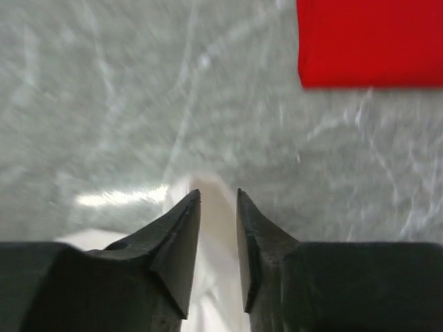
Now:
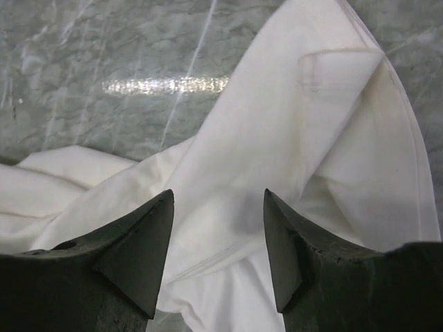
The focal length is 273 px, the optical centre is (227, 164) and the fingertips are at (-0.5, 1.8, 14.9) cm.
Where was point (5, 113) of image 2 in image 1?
[38, 211]
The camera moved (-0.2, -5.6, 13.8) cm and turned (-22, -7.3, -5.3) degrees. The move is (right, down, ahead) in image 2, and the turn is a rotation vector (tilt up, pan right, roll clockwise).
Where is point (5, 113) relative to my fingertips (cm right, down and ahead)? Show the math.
In image 1: (38, 211)
Lens distortion: small
With the camera's turn undone = (38, 211) rotated by (22, 7.3, 5.3) degrees = (84, 90)
Disparity in x = 84 − 5 = 79 px
Pixels from centre = 84 − 227 = -143 px
Depth = (focal length × move right − pixels from centre × move ahead) ÷ disparity = (273 × (-0.2) − (-143) × 13.8) ÷ 79 = (-54.6 − (-1973.4)) ÷ 79 = 1918.8 ÷ 79 = 24.3 cm
Right of the camera ≈ -20.0 cm
Down from the camera ≈ -4.7 cm
From the fingertips = (right, down, depth) − fingertips = (-20.0, -4.7, 24.3) − (-0.5, 1.8, 14.9) = (-19.5, -6.5, 9.4) cm
Between the fingers? no
